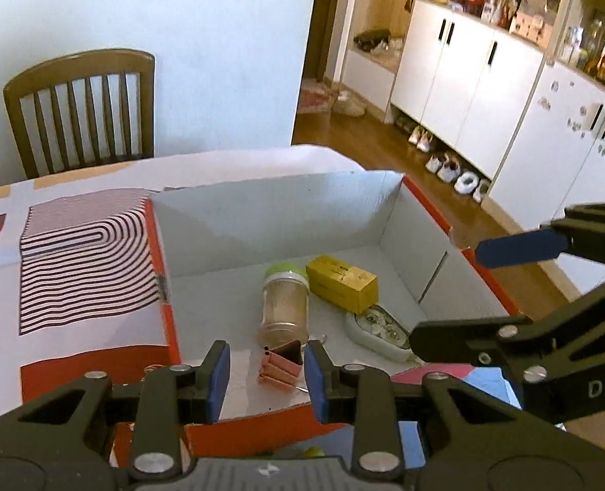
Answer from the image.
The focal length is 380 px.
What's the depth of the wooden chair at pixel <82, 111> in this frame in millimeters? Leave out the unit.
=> 985
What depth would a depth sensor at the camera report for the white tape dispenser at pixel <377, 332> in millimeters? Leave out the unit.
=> 373
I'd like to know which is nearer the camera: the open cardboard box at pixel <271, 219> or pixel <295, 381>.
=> pixel <295, 381>
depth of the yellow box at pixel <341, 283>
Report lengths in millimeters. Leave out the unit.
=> 374
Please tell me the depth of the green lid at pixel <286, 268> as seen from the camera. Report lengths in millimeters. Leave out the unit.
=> 370
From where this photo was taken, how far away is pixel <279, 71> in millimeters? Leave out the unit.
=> 1240
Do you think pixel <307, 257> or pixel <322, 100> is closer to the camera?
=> pixel <307, 257>
